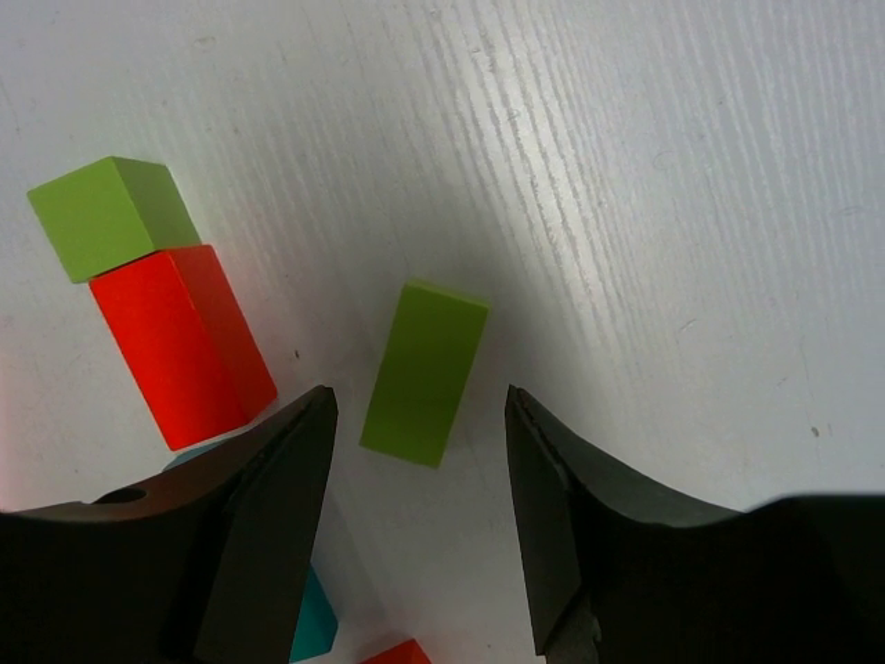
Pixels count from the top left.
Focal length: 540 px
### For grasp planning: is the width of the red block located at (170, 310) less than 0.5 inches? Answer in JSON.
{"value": false}

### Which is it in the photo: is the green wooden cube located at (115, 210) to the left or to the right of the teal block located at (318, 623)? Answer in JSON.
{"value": "left"}

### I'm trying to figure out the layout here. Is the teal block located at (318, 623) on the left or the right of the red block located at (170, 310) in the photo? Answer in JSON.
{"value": "right"}

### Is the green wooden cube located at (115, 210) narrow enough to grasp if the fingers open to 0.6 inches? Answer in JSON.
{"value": false}

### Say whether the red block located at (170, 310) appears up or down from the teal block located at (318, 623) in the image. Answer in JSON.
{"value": "up"}

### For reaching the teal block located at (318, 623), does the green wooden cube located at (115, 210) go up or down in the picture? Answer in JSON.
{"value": "down"}

